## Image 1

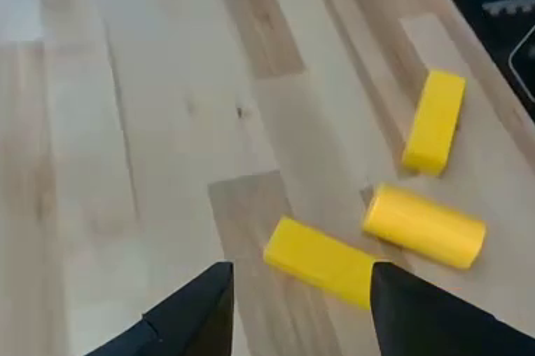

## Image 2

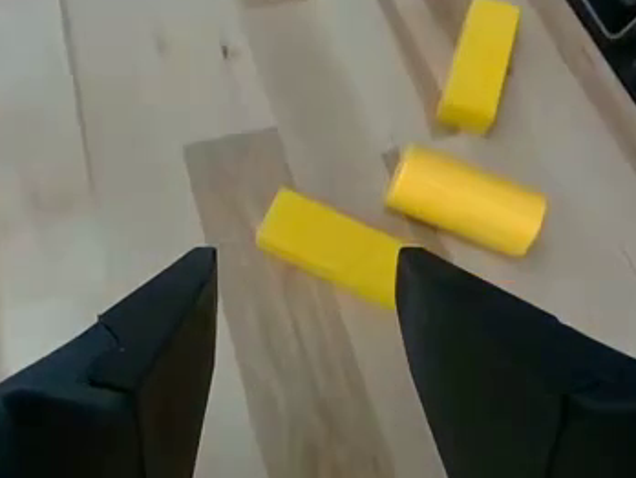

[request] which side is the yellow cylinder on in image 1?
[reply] Right.
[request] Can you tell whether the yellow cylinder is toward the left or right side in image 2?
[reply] Right.
